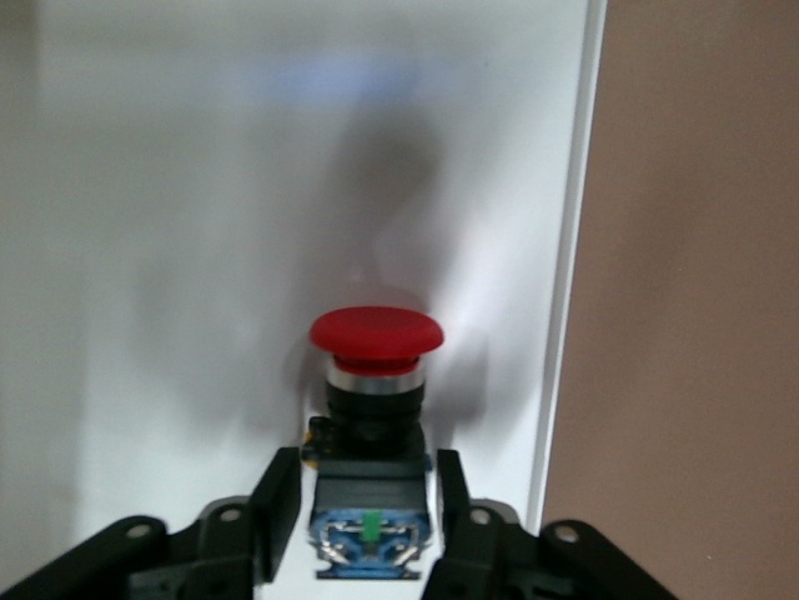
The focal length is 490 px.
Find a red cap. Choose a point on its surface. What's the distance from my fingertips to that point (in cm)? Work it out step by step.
Where the fingertips would meet: at (370, 478), depth ≈ 16.4 cm
Red cap: at (372, 340), depth ≈ 12.8 cm
Forward = object depth − fingertip depth = 12.8 − 16.4 = -3.6 cm
Right of the fingertips ≈ 0.3 cm
Down from the fingertips ≈ -5.0 cm
Total distance = √(forward² + right² + down²) = √((-3.6)² + 0.3² + (-5.0)²) = 6.2 cm
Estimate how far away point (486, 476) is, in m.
0.185
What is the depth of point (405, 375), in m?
0.132
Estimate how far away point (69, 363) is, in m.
0.172
